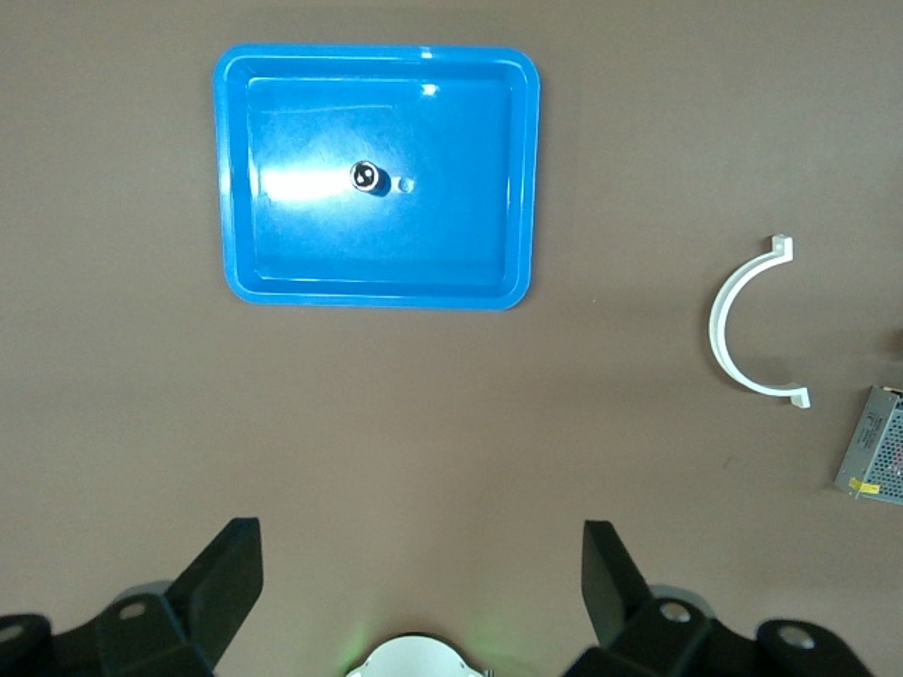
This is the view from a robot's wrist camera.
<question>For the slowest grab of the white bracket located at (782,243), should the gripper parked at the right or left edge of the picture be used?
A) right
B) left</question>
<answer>B) left</answer>
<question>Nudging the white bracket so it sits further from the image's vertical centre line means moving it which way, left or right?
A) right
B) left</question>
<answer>A) right</answer>
